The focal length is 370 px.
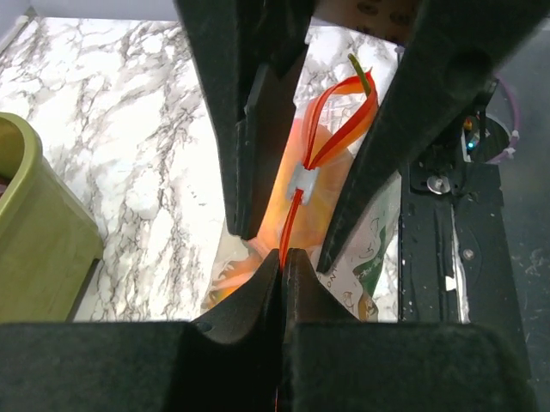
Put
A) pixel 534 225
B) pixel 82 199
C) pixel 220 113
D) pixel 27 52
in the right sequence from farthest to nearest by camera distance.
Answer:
1. pixel 27 52
2. pixel 82 199
3. pixel 534 225
4. pixel 220 113

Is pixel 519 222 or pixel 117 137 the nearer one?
pixel 519 222

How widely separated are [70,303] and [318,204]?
35.9cm

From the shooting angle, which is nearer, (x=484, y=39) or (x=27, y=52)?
(x=484, y=39)

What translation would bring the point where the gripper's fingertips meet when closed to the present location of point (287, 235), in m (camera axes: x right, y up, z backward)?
(0.000, 0.009, 0.011)

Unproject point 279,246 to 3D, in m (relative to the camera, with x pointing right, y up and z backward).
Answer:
(0.002, -0.015, -0.138)

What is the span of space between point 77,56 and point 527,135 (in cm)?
74.7

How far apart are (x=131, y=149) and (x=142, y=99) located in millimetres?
103

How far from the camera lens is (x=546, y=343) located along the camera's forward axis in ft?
1.143

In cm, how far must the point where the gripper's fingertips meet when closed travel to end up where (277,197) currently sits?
2.5

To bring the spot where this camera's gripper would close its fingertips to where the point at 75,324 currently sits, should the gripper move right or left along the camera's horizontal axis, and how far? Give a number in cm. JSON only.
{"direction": "left", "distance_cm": 2.3}

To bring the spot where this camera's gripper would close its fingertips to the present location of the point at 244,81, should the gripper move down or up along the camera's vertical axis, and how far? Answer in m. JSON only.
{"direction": "up", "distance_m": 0.049}

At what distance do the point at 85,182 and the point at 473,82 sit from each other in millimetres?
550

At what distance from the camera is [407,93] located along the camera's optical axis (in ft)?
0.232

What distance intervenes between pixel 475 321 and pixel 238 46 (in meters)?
0.392

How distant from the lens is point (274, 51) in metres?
0.091

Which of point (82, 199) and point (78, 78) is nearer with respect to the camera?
point (82, 199)

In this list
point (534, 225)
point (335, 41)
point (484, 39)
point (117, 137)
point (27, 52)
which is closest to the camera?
point (484, 39)

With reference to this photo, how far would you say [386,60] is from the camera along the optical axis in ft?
1.980

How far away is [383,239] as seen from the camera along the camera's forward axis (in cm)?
17.7

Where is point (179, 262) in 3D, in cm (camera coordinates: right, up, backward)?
(-11.2, -6.7, -44.8)

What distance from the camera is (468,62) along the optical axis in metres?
0.063

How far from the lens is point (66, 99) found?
62.8cm

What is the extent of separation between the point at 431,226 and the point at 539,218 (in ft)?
0.425

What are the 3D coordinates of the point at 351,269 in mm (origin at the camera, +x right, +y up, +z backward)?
(35, -29, -167)

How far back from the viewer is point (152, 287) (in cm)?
43.5

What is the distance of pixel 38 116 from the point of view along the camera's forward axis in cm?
61.3
